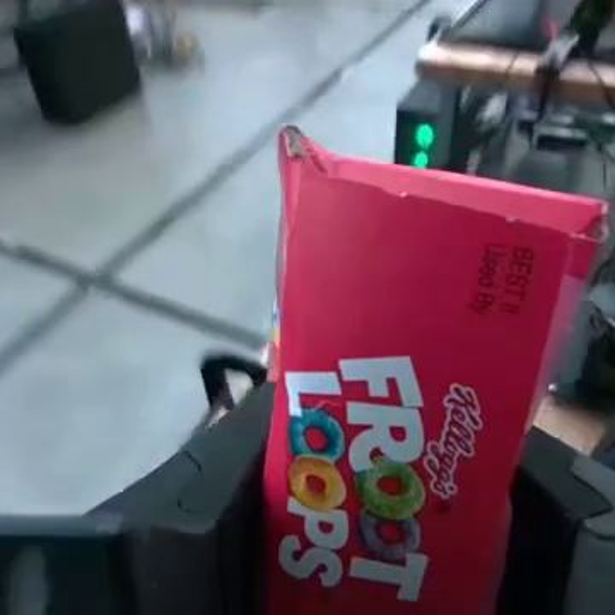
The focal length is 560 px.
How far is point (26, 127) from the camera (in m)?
3.196
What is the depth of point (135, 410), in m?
1.711
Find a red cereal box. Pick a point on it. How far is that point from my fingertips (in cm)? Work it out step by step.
Where the fingertips would meet: pixel (369, 408), depth ≈ 11.0 cm
Red cereal box: pixel (438, 258), depth ≈ 6.2 cm
Forward = object depth - fingertip depth = 6.2 - 11.0 = -4.8 cm
Right of the fingertips ≈ 0.3 cm
Down from the fingertips ≈ -2.5 cm
Total distance = √(forward² + right² + down²) = √((-4.8)² + 0.3² + (-2.5)²) = 5.4 cm
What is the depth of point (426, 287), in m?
0.063
